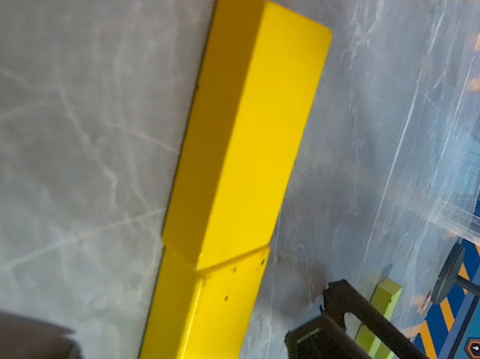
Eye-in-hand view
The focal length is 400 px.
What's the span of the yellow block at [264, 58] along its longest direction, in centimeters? Approximately 5.9 centimeters
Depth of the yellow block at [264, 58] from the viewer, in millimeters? Approximately 87 millimeters
